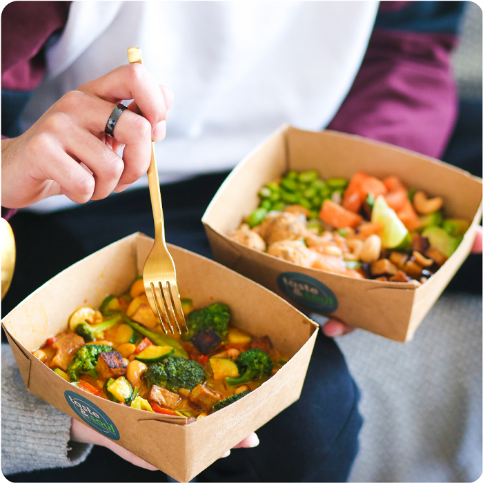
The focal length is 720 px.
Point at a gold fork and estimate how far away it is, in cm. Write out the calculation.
Location: (159, 252)
Opposite edges: (134, 47), (171, 332)
Size in pixels = √((171 − 134)² + (332 − 47)²) = 287 px
Actual size ≈ 19.0 cm
Distance from the camera = focal length × actual size ÷ size in pixels = 720 × 19.0 ÷ 287 = 47.7 cm
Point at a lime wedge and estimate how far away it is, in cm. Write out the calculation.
Location: (388, 223)
Opposite edges: (377, 197), (397, 245)
Size in pixels = √((397 − 377)² + (245 − 197)²) = 52 px
Actual size ≈ 4.1 cm
Distance from the camera = focal length × actual size ÷ size in pixels = 720 × 4.1 ÷ 52 = 56.8 cm
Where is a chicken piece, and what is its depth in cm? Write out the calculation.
Location: (292, 252)
Opposite edges: (268, 246), (314, 258)
Size in pixels = √((314 − 268)² + (258 − 246)²) = 48 px
Actual size ≈ 3.5 cm
Distance from the camera = focal length × actual size ÷ size in pixels = 720 × 3.5 ÷ 48 = 52.5 cm
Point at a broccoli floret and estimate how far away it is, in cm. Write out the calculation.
Location: (175, 374)
Opposite edges: (144, 374), (205, 374)
Size in pixels = 205 − 144 = 61 px
Actual size ≈ 3.9 cm
Distance from the camera = focal length × actual size ÷ size in pixels = 720 × 3.9 ÷ 61 = 46.0 cm
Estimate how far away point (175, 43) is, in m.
0.584
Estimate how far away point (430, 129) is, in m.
0.736
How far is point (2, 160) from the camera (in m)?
0.458
